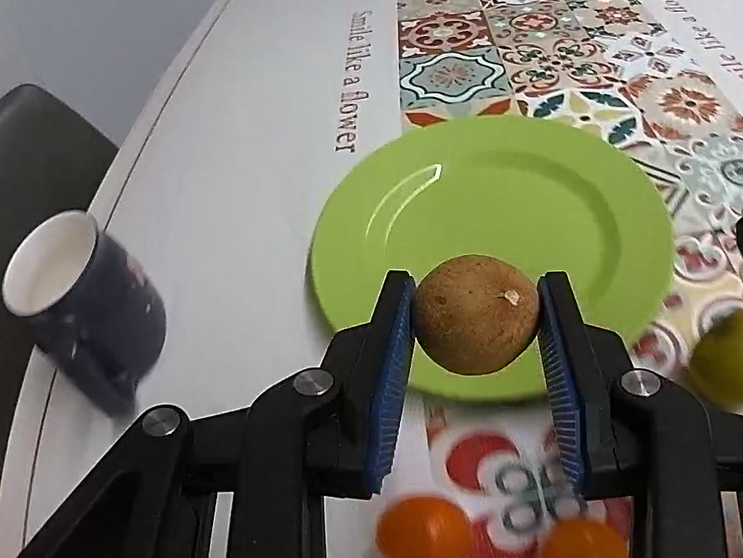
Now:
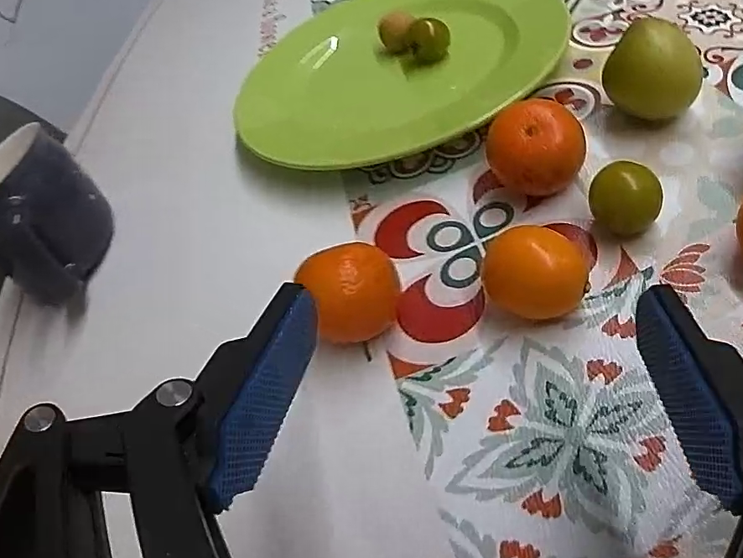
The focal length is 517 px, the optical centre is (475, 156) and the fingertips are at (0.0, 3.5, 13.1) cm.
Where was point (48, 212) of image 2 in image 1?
[99, 320]
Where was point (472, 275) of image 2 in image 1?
[529, 526]
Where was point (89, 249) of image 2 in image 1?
[139, 361]
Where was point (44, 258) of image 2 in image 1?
[92, 376]
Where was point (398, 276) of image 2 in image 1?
[465, 514]
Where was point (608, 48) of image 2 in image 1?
[700, 286]
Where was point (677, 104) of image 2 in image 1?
out of view
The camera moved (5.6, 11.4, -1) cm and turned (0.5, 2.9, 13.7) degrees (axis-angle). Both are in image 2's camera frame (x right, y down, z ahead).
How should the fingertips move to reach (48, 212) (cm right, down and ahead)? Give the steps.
In image 1: (99, 320)
Lens distortion: too large to triangulate
Estimated depth ≈ 21.9 cm
Right of the camera ≈ -24.5 cm
Down from the camera ≈ 3.2 cm
Offset = (right, down, depth) − fingertips = (-24.5, 3.2, 21.9) − (0.0, 3.5, 13.1) = (-24.5, -0.3, 8.8) cm
Between the fingers? no
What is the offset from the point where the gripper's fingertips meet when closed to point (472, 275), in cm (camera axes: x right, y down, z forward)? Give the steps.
In image 1: (529, 526)
Lens distortion: too large to triangulate
Estimated depth ≈ 20.2 cm
Right of the camera = (x − centre x) × depth ÷ focal length = (472 − 475) × 20.2 ÷ 517 = -0.1 cm
Down from the camera = (y − centre y) × depth ÷ focal length = (275 − 156) × 20.2 ÷ 517 = 4.6 cm
Offset = (right, down, depth) − fingertips = (-0.1, 4.6, 20.2) − (0.0, 3.5, 13.1) = (-0.1, 1.1, 7.1) cm
Between the fingers? no
